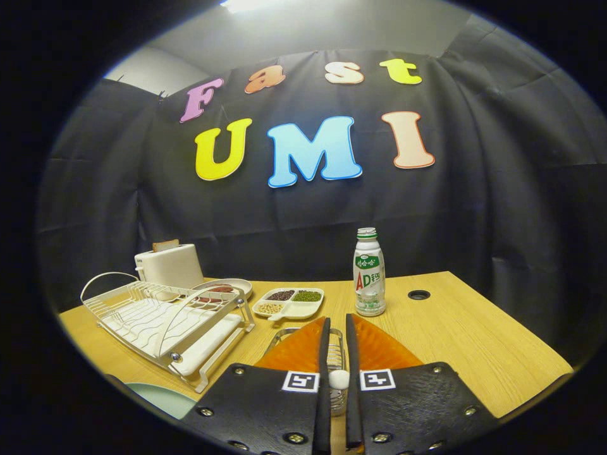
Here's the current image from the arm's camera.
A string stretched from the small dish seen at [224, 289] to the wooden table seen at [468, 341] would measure 607 mm.
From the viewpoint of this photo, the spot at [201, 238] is 814 mm away.
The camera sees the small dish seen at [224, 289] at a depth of 561 mm.
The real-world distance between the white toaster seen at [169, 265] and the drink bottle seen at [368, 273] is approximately 532 mm.
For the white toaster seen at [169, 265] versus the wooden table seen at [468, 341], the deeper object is the white toaster.
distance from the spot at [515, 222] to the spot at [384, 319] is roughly 588 mm
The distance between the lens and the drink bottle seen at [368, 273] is 345 mm.
